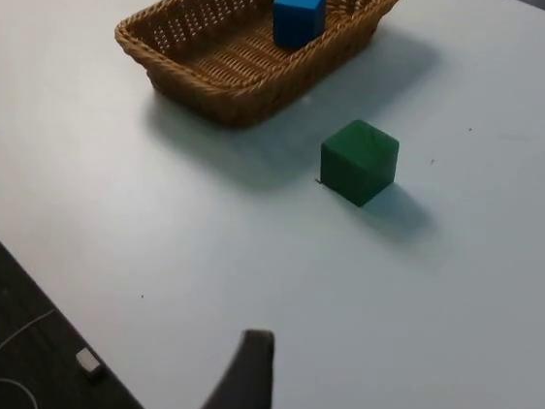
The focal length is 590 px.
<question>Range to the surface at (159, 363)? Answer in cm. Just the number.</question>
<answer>42.9</answer>
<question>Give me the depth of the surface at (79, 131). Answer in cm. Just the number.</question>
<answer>61.4</answer>
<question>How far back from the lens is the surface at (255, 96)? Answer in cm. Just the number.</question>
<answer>56.1</answer>
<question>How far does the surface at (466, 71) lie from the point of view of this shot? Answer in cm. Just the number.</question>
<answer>67.0</answer>
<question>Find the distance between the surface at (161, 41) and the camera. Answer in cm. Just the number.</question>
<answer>66.6</answer>
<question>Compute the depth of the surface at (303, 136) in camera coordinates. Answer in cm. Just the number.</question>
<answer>60.1</answer>
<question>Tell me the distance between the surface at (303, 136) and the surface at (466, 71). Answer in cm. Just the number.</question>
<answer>21.4</answer>
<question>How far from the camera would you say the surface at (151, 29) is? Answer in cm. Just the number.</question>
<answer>65.2</answer>
